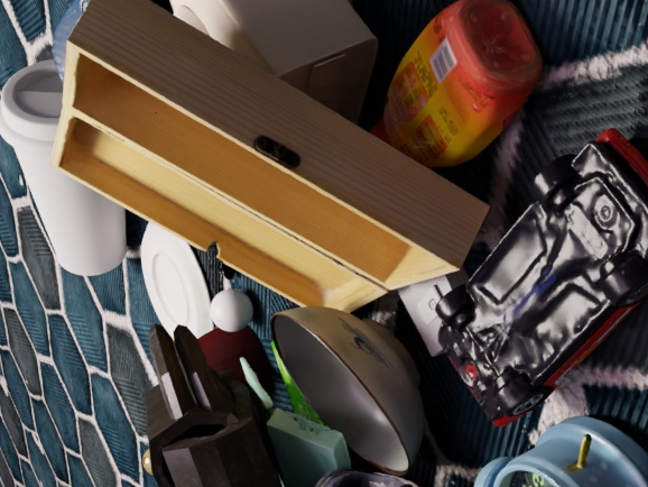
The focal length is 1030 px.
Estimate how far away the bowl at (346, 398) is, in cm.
76.3
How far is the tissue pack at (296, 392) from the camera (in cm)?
87.2
